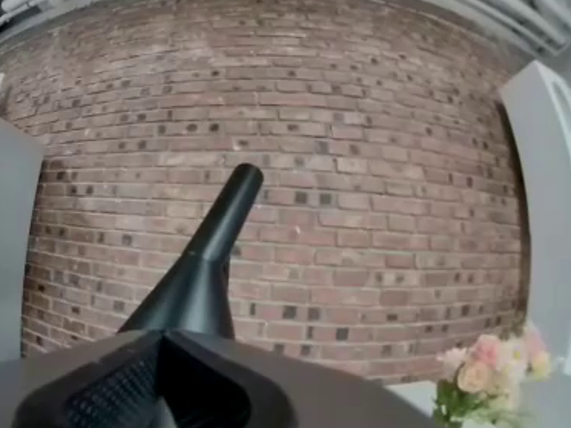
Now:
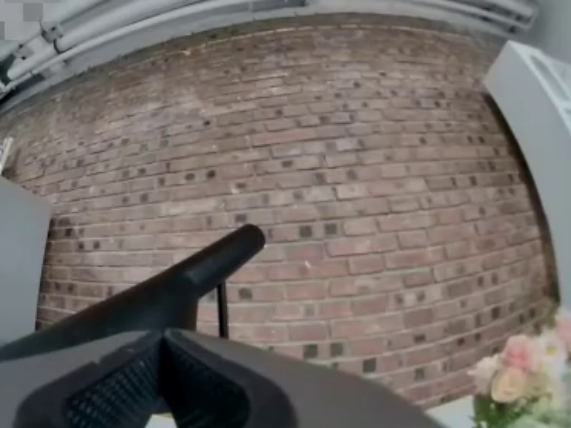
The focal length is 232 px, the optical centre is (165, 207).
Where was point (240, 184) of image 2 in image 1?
[242, 142]
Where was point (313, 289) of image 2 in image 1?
[300, 254]
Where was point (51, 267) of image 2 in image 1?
[42, 210]
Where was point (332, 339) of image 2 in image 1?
[311, 304]
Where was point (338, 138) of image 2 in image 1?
[347, 111]
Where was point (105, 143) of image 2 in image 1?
[103, 83]
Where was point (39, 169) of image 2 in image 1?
[31, 107]
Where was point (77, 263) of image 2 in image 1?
[69, 207]
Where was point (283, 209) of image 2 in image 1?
[282, 172]
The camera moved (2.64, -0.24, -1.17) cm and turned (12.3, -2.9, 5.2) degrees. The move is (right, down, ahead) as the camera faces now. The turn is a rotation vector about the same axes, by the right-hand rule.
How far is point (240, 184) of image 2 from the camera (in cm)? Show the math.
Same point in image 1: (242, 142)
Lens distortion: small
With the camera's turn undone = (242, 142) rotated by (-12.3, 2.9, -5.2) degrees = (248, 186)
Disparity in x = 248 - 240 = 8 px, too small to triangulate
Depth ≈ 76.6 cm
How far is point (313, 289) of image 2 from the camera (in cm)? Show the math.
Same point in image 1: (300, 254)
Lens distortion: too large to triangulate
Depth ≈ 57.9 cm
